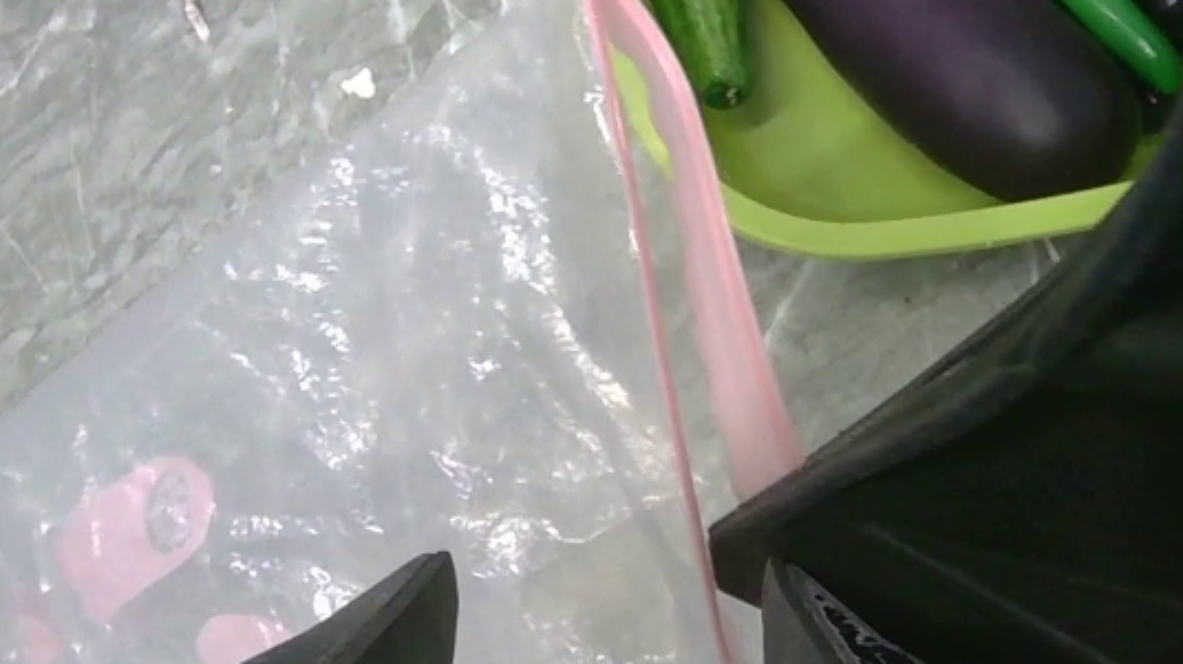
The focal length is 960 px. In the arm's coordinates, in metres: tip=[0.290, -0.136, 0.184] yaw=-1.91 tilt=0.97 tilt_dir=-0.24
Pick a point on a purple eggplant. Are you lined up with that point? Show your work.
Purple eggplant: at (965, 58)
Where the gripper would land if it went straight down: (704, 558)
Offset right in the image: about 0.075 m
Offset up in the image: about 0.136 m
Image right, in the arm's axes = (cos(yaw), sin(yaw)) = (cos(-1.91), sin(-1.91)) = (-0.333, -0.943)
Image up, in the arm's axes = (-sin(yaw), cos(yaw)) = (0.943, -0.333)
Move = offset right * image right + offset up * image up = 0.075 * (-0.333, -0.943) + 0.136 * (0.943, -0.333) = (0.103, -0.116) m
Target = tip + move = (0.290, -0.136) + (0.103, -0.116) = (0.393, -0.252) m
Length of the move = sqrt(0.103^2 + (-0.116)^2) = 0.155 m
Lined up (within 0.02 m)? 0.155 >= 0.02, so no
